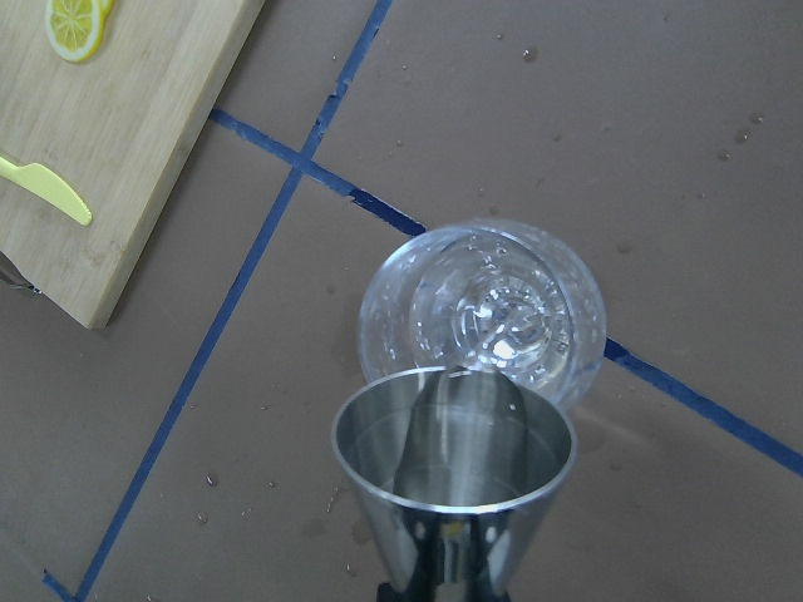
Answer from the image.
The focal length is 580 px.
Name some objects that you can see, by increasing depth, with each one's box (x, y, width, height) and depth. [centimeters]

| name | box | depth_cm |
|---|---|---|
| wooden cutting board | [0, 0, 263, 329] | 42.5 |
| lemon slice | [45, 0, 59, 63] | 42.9 |
| yellow knife | [0, 157, 93, 69] | 44.6 |

